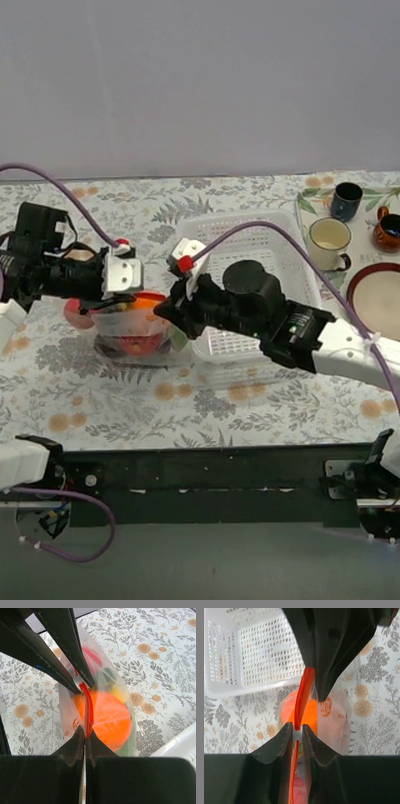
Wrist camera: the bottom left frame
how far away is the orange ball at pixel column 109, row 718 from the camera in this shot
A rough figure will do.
approximately 7 inches
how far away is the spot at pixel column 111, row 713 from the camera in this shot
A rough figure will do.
approximately 7 inches
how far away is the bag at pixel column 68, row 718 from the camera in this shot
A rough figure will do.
approximately 7 inches
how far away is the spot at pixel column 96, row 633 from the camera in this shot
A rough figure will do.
approximately 21 inches
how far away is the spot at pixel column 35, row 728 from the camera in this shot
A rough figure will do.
approximately 16 inches
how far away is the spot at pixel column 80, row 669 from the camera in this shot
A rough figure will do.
approximately 5 inches
